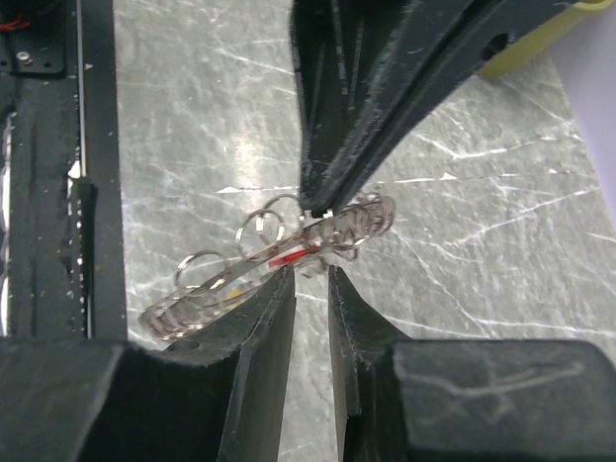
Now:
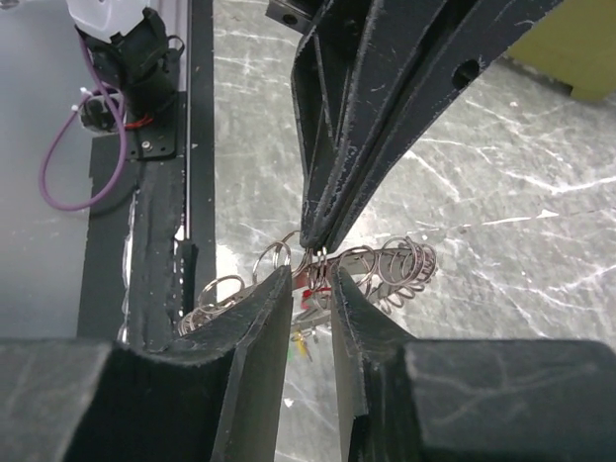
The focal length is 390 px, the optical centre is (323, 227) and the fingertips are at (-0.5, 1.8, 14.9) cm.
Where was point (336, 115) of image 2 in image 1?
[350, 71]
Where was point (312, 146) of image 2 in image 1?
[311, 101]
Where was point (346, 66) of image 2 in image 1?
[359, 17]
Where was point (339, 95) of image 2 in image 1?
[353, 49]
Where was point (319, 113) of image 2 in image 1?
[318, 64]
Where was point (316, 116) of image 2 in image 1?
[313, 67]
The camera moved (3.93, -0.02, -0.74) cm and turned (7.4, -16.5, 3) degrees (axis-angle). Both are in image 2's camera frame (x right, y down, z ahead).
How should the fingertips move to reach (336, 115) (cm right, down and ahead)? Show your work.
Same point in image 1: (350, 71)
Lens distortion: small
With the camera's turn undone = (350, 71) rotated by (-7.4, 16.5, -3) degrees = (457, 116)
Shift in x = 457 - 336 = 121 px
Pixels from centre = 457 - 323 = 134 px
Depth = (focal length * move right - pixels from centre * move ahead) / shift = (390 * 3.93 - 134 * (-0.74)) / 121 = (1532.7 - (-99.16)) / 121 = 1631.86 / 121 = 13.5 cm
Right of the camera = (x - centre x) * depth / focal length = (336 - 323) * 13.5 / 390 = 0.5 cm
Down from the camera = (y - centre y) * depth / focal length = (115 - 227) * 13.5 / 390 = -3.9 cm
From the fingertips = (right, down, depth) - fingertips = (0.5, -3.9, 13.5) - (-0.5, 1.8, 14.9) = (1.0, -5.7, -1.4) cm
Between the fingers? no
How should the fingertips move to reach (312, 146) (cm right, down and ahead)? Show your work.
Same point in image 1: (311, 101)
Lens distortion: small
With the camera's turn undone = (311, 101) rotated by (-7.4, 16.5, -3) degrees = (419, 150)
Shift in x = 419 - 312 = 107 px
Pixels from centre = 419 - 323 = 96 px
Depth = (focal length * move right - pixels from centre * move ahead) / shift = (390 * 3.93 - 96 * (-0.74)) / 107 = (1532.7 - (-71.04)) / 107 = 1603.74 / 107 = 15.0 cm
Right of the camera = (x - centre x) * depth / focal length = (312 - 323) * 15.0 / 390 = -0.4 cm
Down from the camera = (y - centre y) * depth / focal length = (146 - 227) * 15.0 / 390 = -3.1 cm
From the fingertips = (right, down, depth) - fingertips = (-0.4, -3.1, 15.0) - (-0.5, 1.8, 14.9) = (0.1, -4.9, 0.1) cm
Between the fingers? no
